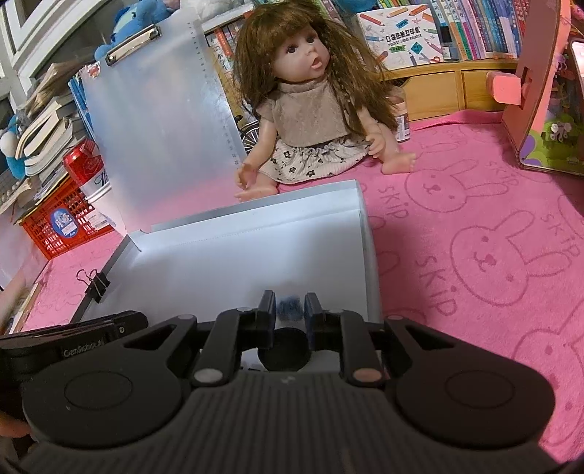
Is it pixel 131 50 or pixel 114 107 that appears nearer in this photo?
pixel 131 50

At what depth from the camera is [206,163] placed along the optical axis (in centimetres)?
36.1

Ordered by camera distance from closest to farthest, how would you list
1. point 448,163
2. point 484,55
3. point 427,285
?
point 427,285 < point 448,163 < point 484,55

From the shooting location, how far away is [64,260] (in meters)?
0.466

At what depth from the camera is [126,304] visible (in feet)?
0.845

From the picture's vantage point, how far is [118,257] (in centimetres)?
30.2

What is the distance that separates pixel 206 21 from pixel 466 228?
421mm

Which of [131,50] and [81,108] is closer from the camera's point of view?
[131,50]

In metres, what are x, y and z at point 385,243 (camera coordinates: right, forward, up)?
(0.080, 0.216, -0.009)

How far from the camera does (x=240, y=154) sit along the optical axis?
352mm

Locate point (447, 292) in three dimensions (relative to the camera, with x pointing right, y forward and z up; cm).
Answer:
(10.8, 16.0, -4.2)

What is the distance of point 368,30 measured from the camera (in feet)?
0.953

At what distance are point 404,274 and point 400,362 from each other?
0.428 feet

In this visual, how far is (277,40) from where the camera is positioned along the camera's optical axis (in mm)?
228

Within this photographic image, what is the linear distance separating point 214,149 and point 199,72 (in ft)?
0.391

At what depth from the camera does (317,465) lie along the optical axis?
3.2 centimetres

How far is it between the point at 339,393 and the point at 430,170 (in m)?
0.284

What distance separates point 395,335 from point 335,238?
6.26 inches

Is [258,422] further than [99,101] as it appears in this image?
No

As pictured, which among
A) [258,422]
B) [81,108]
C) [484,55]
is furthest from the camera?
[81,108]

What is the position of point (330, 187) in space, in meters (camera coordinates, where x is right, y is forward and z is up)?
(0.038, 0.248, 0.041)

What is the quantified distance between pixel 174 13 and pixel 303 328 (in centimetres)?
46.5

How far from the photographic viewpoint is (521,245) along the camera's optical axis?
0.158 meters
